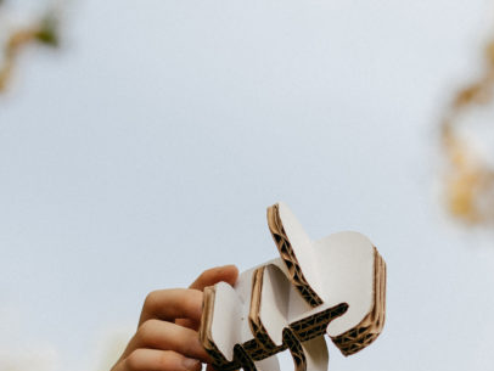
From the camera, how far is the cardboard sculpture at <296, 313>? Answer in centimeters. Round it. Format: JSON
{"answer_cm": 80}
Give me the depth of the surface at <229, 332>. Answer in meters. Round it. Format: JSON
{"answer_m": 0.79}
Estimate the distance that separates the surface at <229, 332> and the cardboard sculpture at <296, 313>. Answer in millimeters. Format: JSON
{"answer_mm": 35}
